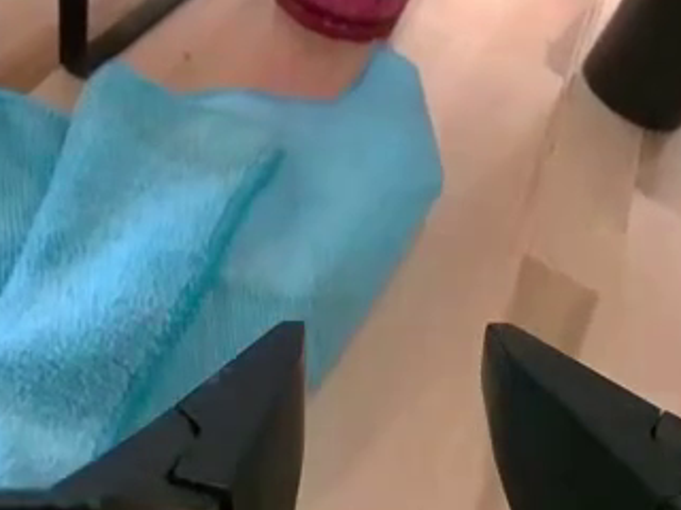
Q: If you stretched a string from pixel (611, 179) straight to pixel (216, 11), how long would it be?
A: Approx. 188 millimetres
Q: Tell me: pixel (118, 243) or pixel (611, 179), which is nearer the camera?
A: Pixel (118, 243)
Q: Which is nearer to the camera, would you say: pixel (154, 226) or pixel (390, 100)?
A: Pixel (154, 226)
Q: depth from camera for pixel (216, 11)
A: Approx. 293 millimetres
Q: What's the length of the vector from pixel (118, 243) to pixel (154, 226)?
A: Approx. 11 millimetres
